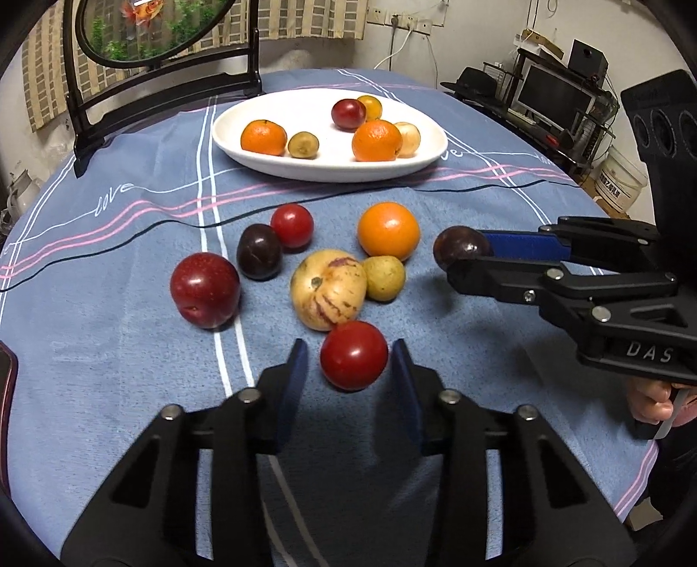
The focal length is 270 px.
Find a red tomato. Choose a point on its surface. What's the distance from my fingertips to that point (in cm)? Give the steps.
Where the fingertips would meet: at (348, 346), depth ≈ 13.1 cm
Red tomato: at (354, 349), depth ≈ 10.7 cm
Ahead = object depth - fingertip depth = 10.7 - 13.1 = -2.4 cm
Right of the fingertips ≈ 0.3 cm
Down from the fingertips ≈ -0.5 cm
Distance = sqrt(ahead^2 + right^2 + down^2) = sqrt((-2.4)^2 + 0.3^2 + (-0.5)^2) = 2.5 cm
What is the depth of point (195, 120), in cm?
31.9
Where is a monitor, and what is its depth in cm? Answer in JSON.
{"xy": [536, 95], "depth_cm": 92.9}
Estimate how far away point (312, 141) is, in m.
0.22
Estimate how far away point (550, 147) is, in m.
0.70
